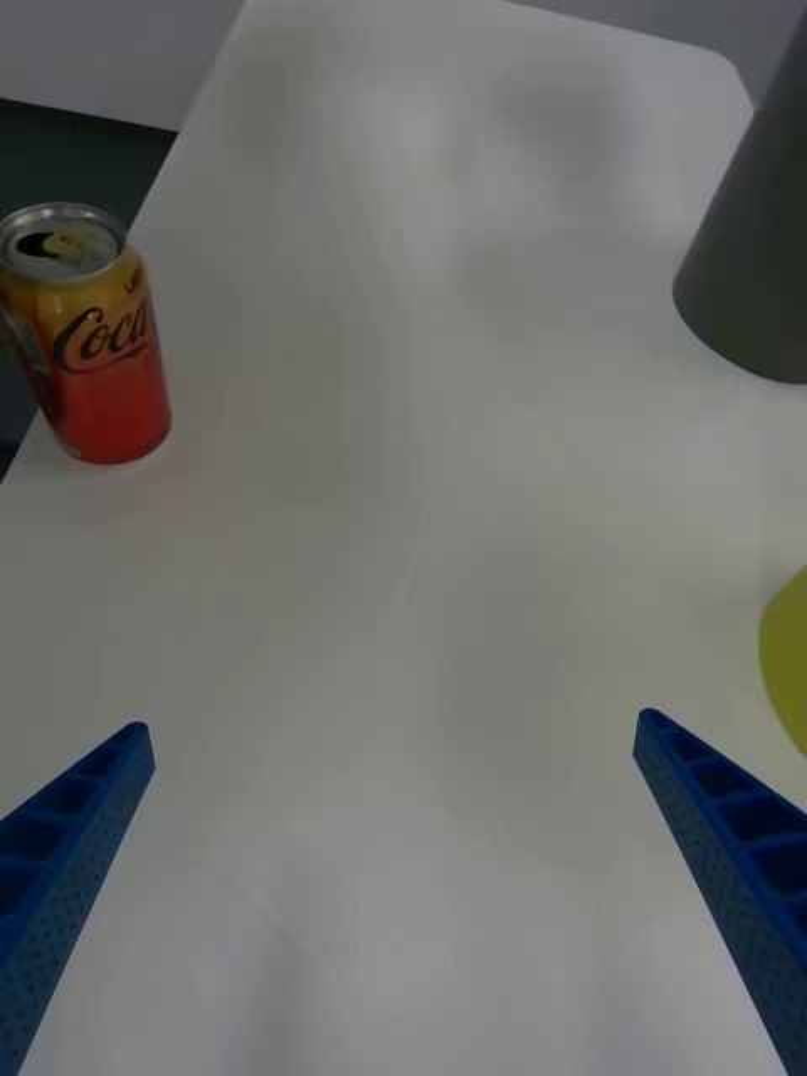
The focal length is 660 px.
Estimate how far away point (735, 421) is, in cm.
49.6
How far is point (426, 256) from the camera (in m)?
0.533
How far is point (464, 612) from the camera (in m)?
0.369
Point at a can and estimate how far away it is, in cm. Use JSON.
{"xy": [83, 338], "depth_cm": 29.7}
